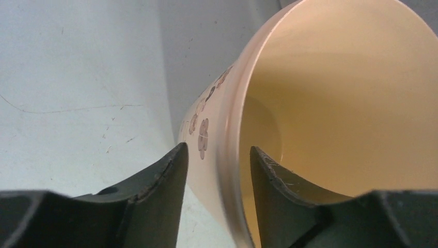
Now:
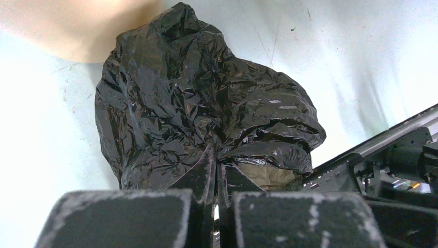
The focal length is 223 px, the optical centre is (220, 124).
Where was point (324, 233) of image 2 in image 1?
on the gripper
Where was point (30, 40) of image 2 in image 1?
[93, 68]
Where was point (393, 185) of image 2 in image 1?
out of view
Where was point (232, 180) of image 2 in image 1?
on the gripper
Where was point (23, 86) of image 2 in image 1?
[66, 111]
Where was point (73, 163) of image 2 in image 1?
hidden
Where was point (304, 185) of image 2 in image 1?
out of view
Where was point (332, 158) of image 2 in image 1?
out of view
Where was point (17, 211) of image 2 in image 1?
out of view
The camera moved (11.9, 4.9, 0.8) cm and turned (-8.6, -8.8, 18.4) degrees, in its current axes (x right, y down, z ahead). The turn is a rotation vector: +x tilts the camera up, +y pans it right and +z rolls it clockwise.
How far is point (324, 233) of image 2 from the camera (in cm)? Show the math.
Same point in image 1: it moves with the camera, so can't triangulate
Depth by eye ≈ 3.0 cm
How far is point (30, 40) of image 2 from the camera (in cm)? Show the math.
Same point in image 1: (93, 68)
Lens distortion: small
Corrected for the turn = (93, 68) rotated by (8.6, 8.8, -18.4) degrees = (116, 74)
Parallax in x = 116 - 30 = 86 px
Pixels from centre = 116 - 220 = -104 px
Depth = (focal length · move right - pixels from centre · move ahead) / parallax = (223 · 11.9 - (-104) · 0.8) / 86 = (2653.7 - (-83.2)) / 86 = 2736.9 / 86 = 31.8 cm
